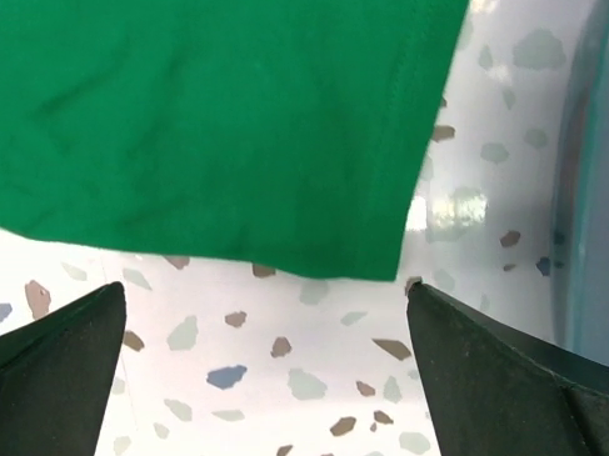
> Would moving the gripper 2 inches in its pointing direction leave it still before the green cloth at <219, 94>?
Yes.
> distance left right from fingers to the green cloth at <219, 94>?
In the left-right direction, the green cloth at <219, 94> is displaced from the claw by 0.019 meters to the left.
